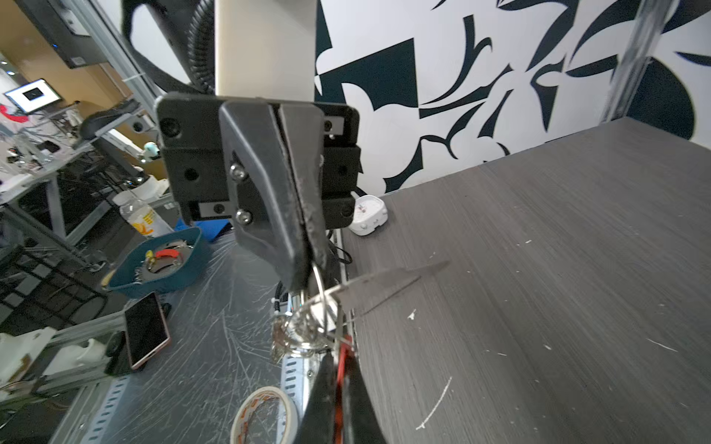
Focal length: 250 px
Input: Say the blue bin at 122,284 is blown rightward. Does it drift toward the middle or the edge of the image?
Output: The middle.
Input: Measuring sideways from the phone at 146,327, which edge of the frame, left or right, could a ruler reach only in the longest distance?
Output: Right.
